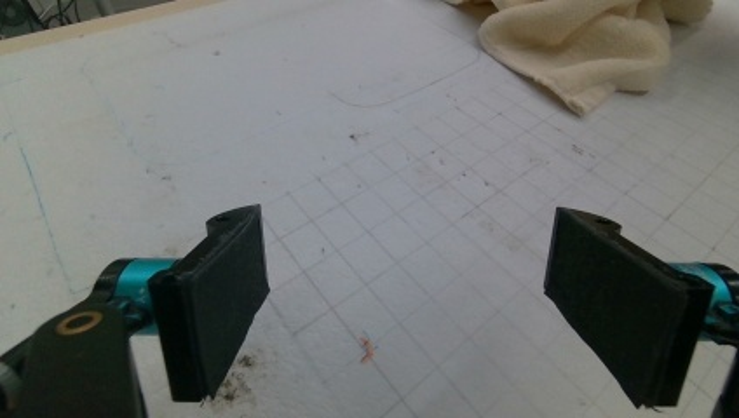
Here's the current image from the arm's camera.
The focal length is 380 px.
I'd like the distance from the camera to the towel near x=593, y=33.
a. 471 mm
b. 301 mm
b.
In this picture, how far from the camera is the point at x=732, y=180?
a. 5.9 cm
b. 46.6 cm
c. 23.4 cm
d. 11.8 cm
c.
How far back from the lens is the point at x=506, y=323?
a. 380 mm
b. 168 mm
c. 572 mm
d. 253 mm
b.
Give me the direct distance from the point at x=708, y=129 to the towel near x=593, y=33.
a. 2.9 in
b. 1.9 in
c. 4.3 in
c.
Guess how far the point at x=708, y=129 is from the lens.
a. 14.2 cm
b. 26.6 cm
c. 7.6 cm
b.
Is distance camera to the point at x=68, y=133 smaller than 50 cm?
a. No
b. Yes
b.
